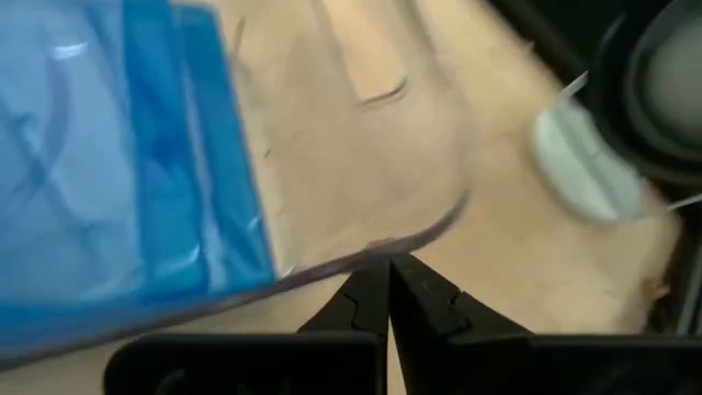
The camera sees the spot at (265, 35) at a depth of 231 mm.
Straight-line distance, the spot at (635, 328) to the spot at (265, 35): 330 mm.
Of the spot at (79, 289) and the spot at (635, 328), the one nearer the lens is the spot at (79, 289).
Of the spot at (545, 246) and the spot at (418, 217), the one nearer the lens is the spot at (418, 217).
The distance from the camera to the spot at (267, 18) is 239 mm.
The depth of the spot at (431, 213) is 222 mm.
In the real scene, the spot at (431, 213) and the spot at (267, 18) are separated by 170 mm, point to point.
